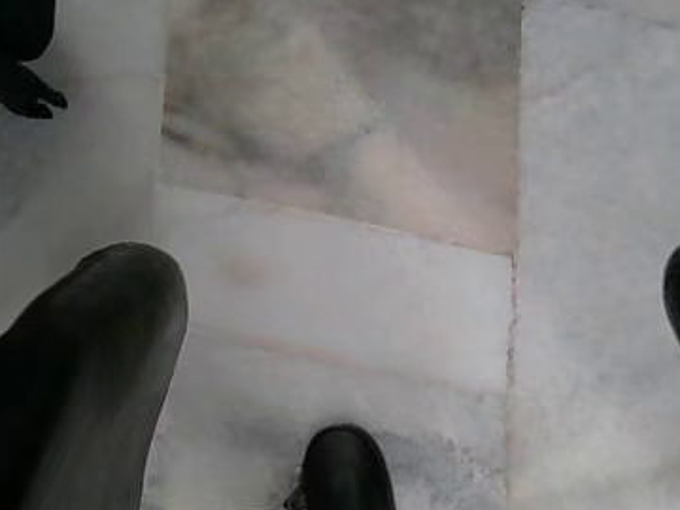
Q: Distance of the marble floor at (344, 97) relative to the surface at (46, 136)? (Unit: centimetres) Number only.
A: 26.7
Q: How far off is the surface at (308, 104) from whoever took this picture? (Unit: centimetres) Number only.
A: 66.0
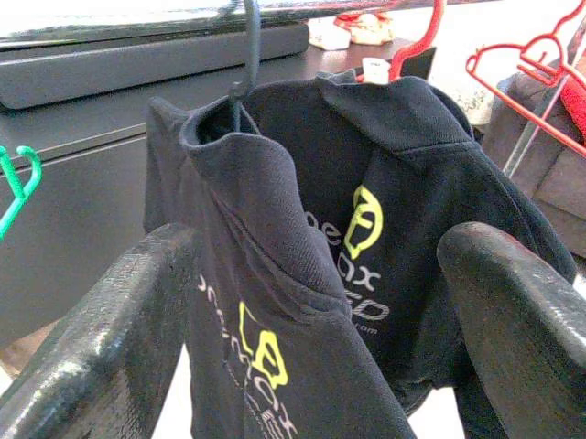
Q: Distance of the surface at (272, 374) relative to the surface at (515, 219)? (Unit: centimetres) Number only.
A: 17.3
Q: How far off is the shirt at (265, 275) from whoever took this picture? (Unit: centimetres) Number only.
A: 16.1
